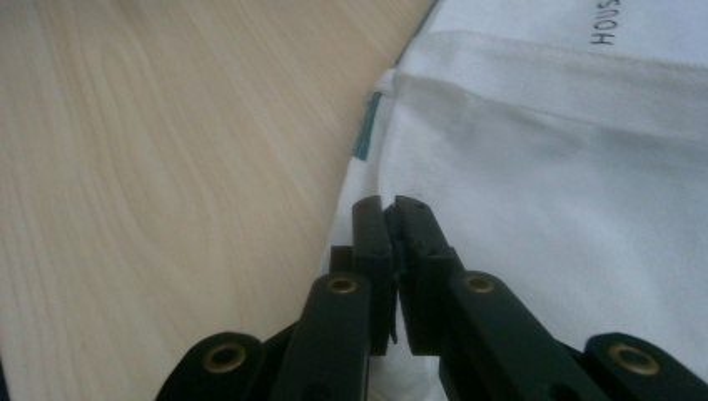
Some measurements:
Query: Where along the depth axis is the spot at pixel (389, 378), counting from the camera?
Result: approximately 104 millimetres
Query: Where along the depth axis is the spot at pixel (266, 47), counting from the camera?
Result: approximately 193 millimetres
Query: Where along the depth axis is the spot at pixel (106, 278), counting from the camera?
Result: approximately 134 millimetres
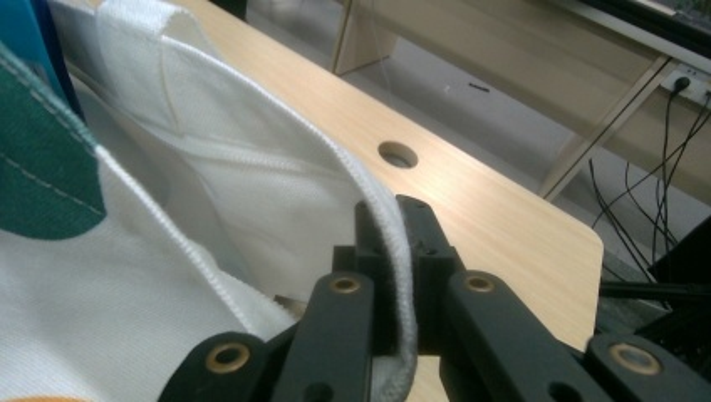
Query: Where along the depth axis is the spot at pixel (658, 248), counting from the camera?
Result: approximately 1555 millimetres
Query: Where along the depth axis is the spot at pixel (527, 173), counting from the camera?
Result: approximately 1732 millimetres
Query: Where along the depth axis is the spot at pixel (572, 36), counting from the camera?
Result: approximately 1237 millimetres
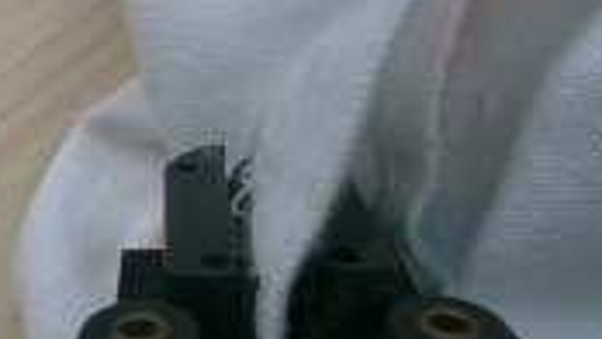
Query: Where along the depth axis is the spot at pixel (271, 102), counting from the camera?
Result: approximately 105 millimetres
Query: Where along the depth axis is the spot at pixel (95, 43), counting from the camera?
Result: approximately 157 millimetres
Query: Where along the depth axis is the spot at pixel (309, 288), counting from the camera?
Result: approximately 84 millimetres
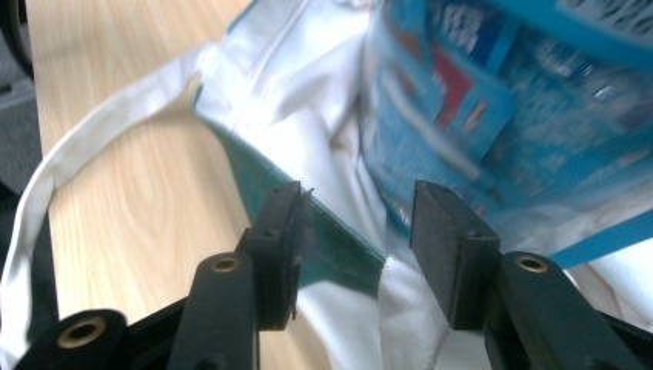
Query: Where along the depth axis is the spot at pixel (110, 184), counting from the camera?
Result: approximately 237 millimetres
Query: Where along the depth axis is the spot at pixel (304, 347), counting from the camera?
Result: approximately 180 millimetres
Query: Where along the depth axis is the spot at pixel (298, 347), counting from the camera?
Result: approximately 180 millimetres
